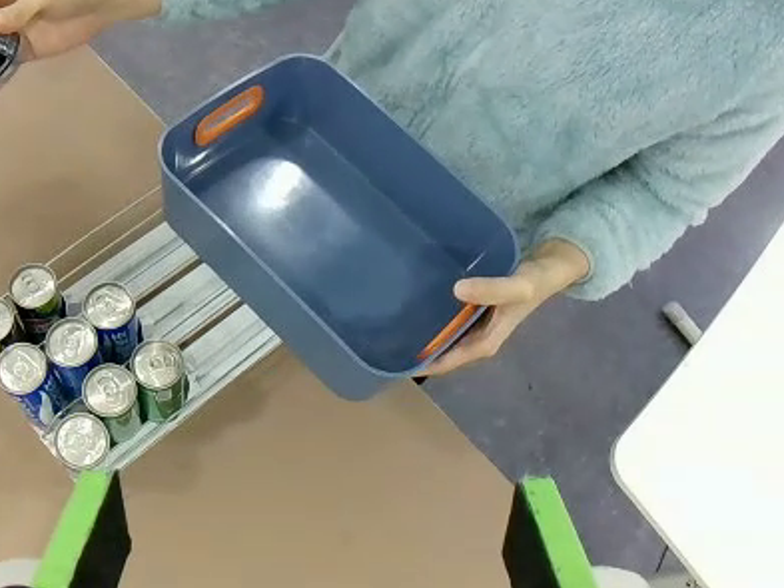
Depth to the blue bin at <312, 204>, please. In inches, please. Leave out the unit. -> 26.4
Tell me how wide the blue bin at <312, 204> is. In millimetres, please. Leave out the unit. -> 208
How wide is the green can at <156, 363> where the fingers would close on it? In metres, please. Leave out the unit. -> 0.048
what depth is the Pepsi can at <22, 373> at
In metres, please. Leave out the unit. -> 0.644
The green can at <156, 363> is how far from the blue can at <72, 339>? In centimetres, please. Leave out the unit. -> 8.5
